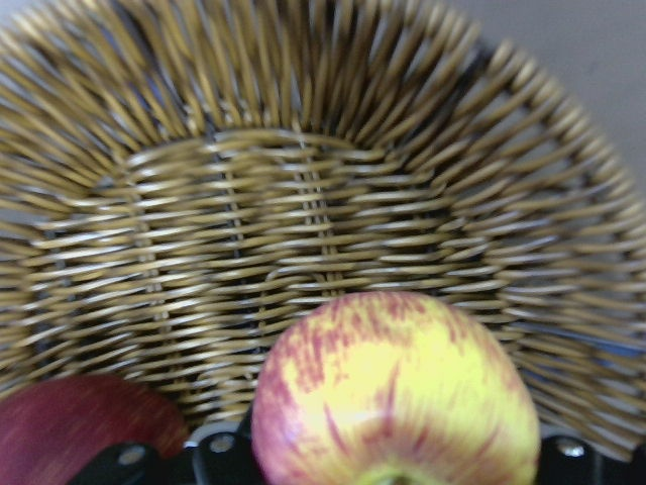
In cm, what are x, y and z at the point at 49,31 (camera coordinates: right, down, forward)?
(-7.0, -5.4, 11.8)

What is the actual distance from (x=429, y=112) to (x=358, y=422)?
0.282ft

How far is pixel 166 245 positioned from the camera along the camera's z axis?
161 mm

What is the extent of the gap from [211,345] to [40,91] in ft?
0.317

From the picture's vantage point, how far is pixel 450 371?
0.096 metres

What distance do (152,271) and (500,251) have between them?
119 millimetres

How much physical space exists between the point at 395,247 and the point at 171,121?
8.4 centimetres

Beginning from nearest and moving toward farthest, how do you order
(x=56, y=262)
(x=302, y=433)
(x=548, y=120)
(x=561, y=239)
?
1. (x=302, y=433)
2. (x=548, y=120)
3. (x=561, y=239)
4. (x=56, y=262)

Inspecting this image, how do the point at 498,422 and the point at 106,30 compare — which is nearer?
the point at 498,422

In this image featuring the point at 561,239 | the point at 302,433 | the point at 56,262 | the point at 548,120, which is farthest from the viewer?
the point at 56,262

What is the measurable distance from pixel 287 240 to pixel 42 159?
80mm

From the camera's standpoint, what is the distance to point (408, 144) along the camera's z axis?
145mm

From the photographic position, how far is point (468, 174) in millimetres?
147

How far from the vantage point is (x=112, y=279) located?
0.541 feet

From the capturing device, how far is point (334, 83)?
0.136 m

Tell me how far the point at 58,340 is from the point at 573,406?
18.2cm

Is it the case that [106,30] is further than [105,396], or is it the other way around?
[105,396]

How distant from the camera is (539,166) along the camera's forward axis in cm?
12.9

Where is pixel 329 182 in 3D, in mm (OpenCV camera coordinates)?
(1, -21, 156)

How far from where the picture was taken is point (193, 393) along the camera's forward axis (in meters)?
0.176

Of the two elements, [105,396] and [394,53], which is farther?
[105,396]

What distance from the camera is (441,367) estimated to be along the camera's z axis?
0.096m

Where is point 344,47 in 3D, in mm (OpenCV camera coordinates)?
(5, -52, 124)
